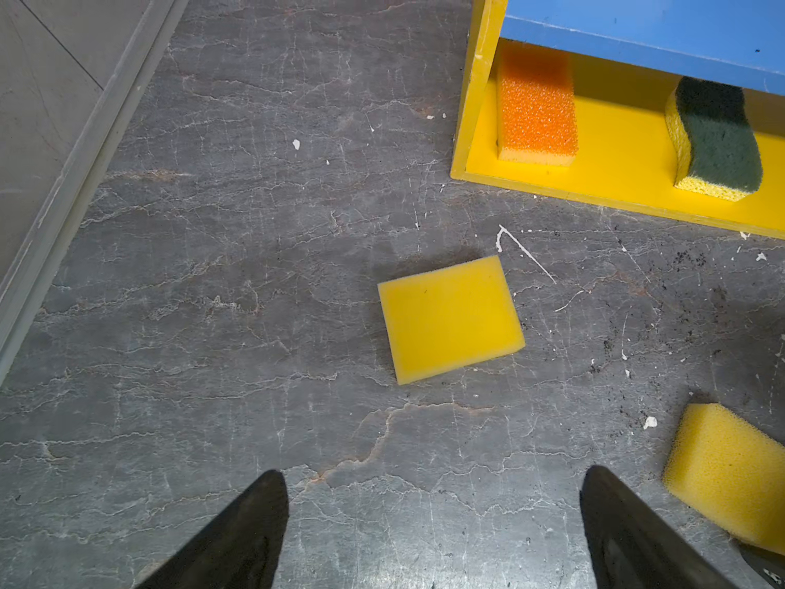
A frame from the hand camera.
Suppose the orange sponge at (538, 132) gets bumped rightward in the photo. Does that move it toward the centre?
1. no 2. yes
=> 1
To bring the yellow rectangular foam sponge at (749, 485) to the middle of the view, should the image content be dragged left or right?
1. right 2. left
=> 2
Putting the green sponge at (711, 132) into the spot the orange sponge at (538, 132) currently occupies means moving it which way in the image, left or right?
1. right 2. left
=> 2
Which way should I slide the picture under the crop box to centre the yellow rectangular foam sponge at (749, 485), left or right?
1. right 2. left
=> 2
To keep the green sponge at (711, 132) in view, which half of the photo should you cover, the left or right?
1. right 2. left
=> 2
